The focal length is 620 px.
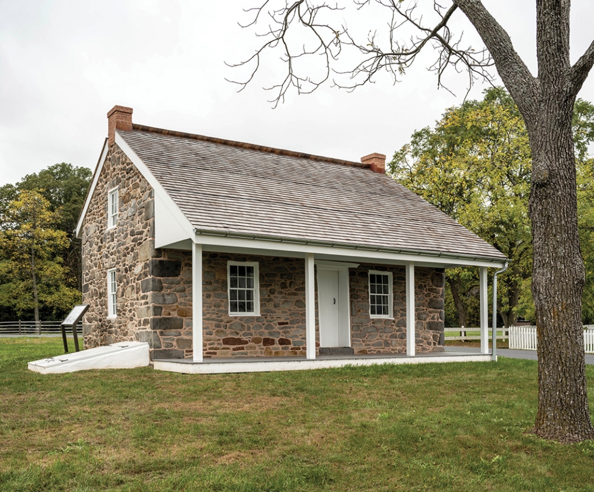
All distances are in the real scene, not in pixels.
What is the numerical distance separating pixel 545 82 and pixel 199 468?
5.87 metres

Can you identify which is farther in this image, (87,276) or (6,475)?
(87,276)

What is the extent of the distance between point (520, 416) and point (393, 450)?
262 cm

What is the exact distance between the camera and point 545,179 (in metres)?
7.29

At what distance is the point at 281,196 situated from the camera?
15102 millimetres

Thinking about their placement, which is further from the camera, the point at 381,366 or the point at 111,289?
the point at 111,289

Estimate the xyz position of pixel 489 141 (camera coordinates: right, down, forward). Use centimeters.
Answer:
(859, -467, 2747)

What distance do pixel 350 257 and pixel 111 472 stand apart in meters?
10.7

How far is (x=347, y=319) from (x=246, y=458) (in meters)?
10.00

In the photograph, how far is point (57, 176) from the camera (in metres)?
48.4

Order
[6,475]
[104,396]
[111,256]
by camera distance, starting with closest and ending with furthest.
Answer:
[6,475], [104,396], [111,256]

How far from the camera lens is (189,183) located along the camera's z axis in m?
13.7

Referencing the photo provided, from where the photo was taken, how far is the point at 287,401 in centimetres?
935

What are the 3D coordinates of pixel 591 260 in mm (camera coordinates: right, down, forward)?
(11191, 541, 23453)

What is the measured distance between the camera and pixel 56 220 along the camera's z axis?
138ft

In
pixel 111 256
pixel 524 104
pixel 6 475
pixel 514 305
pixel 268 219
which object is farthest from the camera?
pixel 514 305

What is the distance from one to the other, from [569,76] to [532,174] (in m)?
1.21

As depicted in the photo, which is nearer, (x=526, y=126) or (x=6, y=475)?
(x=6, y=475)

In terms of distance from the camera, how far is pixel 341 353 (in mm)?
15812

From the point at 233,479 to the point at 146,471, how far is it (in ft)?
2.99

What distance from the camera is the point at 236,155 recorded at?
1716 centimetres

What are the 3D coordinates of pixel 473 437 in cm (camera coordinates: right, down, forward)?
(209, 227, 729)

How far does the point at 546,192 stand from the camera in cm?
732
